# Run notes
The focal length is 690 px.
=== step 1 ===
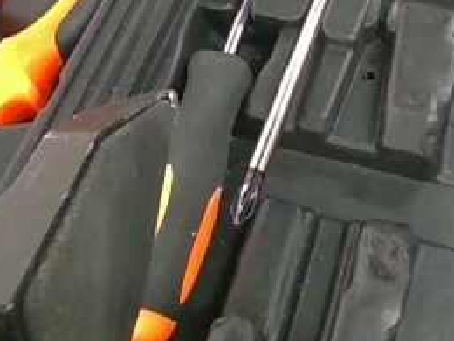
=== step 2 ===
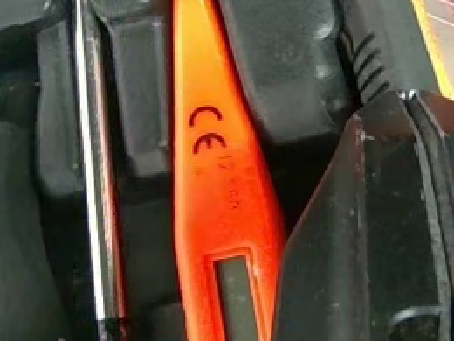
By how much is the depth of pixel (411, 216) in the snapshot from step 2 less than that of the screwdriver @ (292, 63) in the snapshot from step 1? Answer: 13.0 centimetres
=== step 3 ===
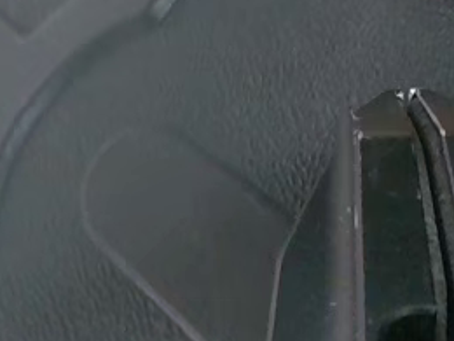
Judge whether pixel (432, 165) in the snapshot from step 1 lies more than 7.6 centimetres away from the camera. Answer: Yes
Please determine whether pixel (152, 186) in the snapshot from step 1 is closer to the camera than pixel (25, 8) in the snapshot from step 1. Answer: Yes
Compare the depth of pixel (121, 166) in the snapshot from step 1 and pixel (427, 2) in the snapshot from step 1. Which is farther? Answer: Pixel (427, 2) in the snapshot from step 1
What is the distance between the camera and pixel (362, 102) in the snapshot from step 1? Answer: Around 19.7 centimetres
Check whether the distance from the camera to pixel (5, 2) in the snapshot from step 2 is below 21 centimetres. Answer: Yes
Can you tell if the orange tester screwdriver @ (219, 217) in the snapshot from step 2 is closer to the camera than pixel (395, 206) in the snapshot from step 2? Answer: No
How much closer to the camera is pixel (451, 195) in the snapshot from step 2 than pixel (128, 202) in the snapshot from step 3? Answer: 5.8 centimetres
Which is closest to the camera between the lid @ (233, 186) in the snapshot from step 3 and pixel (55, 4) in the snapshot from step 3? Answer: The lid @ (233, 186) in the snapshot from step 3
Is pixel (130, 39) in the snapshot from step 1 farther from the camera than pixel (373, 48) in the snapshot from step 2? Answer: Yes
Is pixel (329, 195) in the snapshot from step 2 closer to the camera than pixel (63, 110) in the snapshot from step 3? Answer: Yes
